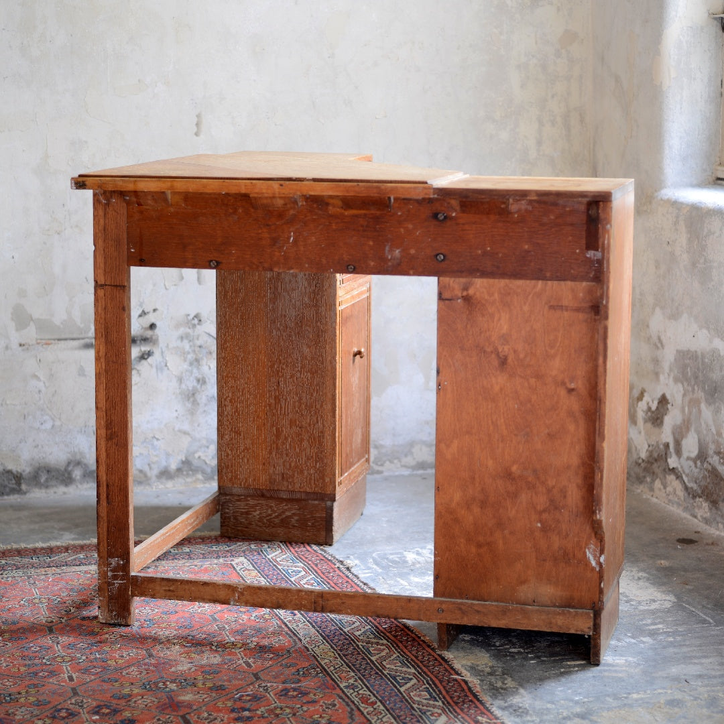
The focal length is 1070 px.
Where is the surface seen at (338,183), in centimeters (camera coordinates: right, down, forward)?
(-6, -47, 280)

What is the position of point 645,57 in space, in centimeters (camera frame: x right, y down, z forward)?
(117, -126, 445)

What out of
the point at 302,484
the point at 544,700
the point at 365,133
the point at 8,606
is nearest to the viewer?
the point at 544,700

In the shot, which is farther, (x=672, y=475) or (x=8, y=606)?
(x=672, y=475)

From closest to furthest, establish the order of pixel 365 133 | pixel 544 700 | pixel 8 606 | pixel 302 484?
pixel 544 700
pixel 8 606
pixel 302 484
pixel 365 133

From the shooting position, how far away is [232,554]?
3887 mm

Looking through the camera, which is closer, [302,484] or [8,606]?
[8,606]

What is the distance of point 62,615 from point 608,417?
1739 mm

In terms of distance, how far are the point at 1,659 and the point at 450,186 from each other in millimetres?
1769

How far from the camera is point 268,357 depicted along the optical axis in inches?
155

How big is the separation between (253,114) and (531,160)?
1.27 metres

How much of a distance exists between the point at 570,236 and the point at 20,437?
9.17 ft

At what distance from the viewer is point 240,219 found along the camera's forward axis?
294 cm

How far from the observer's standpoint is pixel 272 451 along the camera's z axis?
4.00 m

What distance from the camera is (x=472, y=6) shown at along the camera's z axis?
473 cm

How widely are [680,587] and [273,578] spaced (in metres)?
1.35

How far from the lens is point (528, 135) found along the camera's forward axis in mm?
4855

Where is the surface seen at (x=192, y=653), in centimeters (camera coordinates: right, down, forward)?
(-47, 81, 299)

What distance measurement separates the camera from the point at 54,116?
4.43m

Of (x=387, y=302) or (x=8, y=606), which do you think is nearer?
(x=8, y=606)

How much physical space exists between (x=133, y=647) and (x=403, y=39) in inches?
114

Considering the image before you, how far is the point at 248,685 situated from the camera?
2.78 m

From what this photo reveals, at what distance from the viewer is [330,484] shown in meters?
3.96
